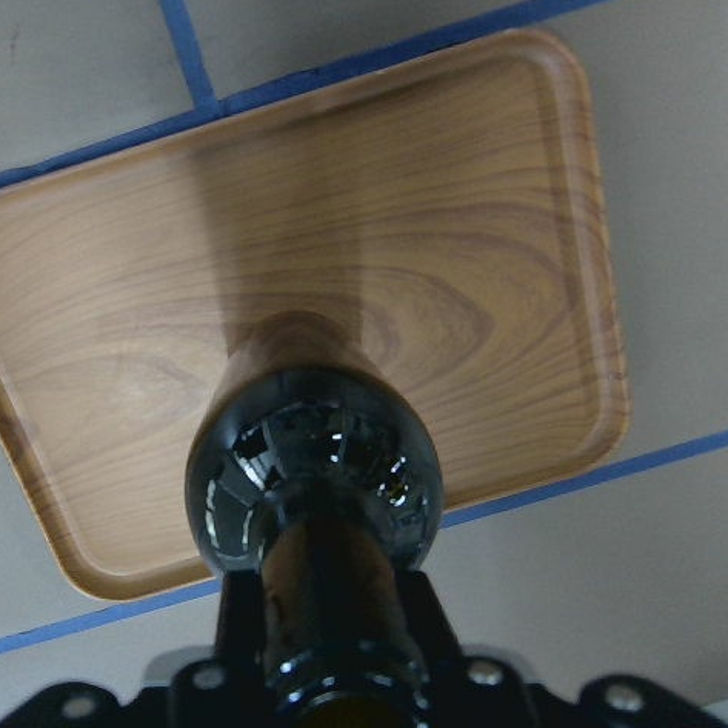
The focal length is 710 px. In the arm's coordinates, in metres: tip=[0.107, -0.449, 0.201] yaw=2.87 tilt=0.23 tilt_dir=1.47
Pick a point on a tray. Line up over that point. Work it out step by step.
Tray: at (413, 203)
Where the gripper would land: (276, 341)
Gap right in the image ≈ 0.065 m
Gap up in the image ≈ 0.067 m
Image right, in the arm's axes = (cos(yaw), sin(yaw)) = (cos(2.87), sin(2.87)) = (-0.963, 0.268)
Image up, in the arm's axes = (-sin(yaw), cos(yaw)) = (-0.268, -0.963)
Move = gap right · image right + gap up · image up = 0.065 · (-0.963, 0.268) + 0.067 · (-0.268, -0.963) = (-0.081, -0.047) m
Goal = tip + move = (0.107, -0.449) + (-0.081, -0.047) = (0.026, -0.496) m
Distance to move = √((-0.081)² + (-0.047)²) = 0.094 m
Lined up to begin with (within 0.02 m)? 0.094 ≥ 0.02, so no
